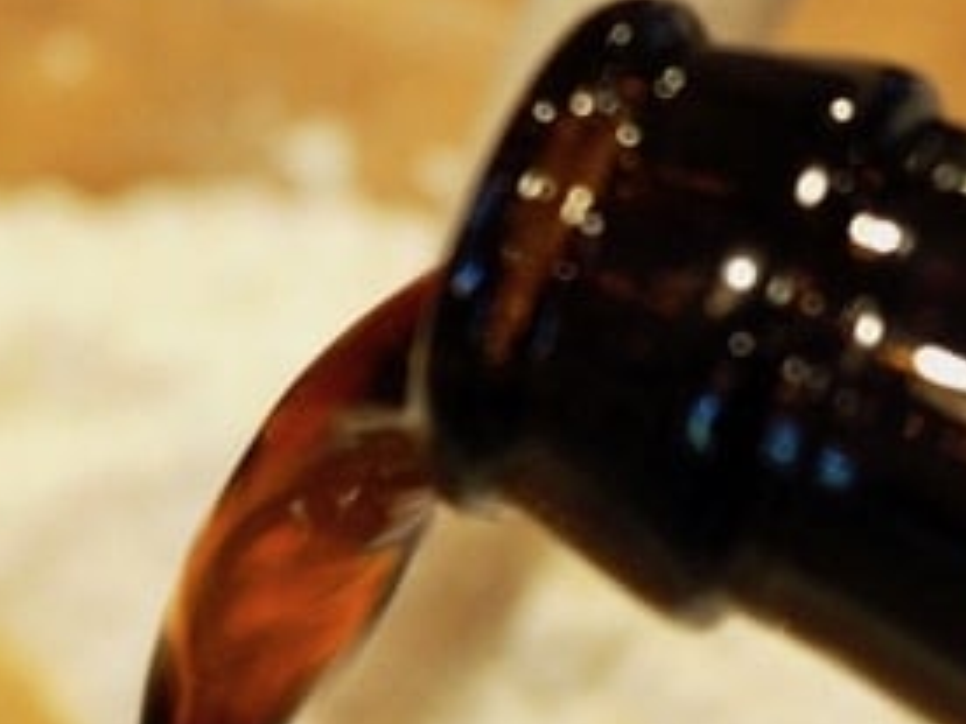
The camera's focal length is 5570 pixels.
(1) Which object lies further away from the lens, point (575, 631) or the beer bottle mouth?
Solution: point (575, 631)
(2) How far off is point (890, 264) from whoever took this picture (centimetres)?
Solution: 29.3 centimeters
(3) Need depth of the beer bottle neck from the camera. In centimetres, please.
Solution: 29.2 centimeters
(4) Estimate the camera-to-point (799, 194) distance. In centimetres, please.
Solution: 29.5 centimeters
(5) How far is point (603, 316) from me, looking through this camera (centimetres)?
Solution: 29.6 centimeters
